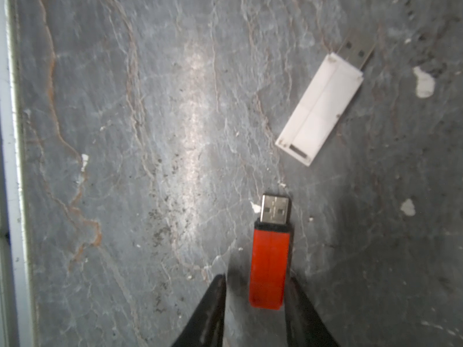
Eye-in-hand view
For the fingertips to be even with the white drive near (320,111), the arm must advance 22 mm.
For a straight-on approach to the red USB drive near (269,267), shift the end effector 5 mm right and 11 mm up.
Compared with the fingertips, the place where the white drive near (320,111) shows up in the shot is higher.
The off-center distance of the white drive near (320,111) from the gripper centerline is 26 mm right.
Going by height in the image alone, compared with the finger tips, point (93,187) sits higher.
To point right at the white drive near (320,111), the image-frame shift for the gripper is up.
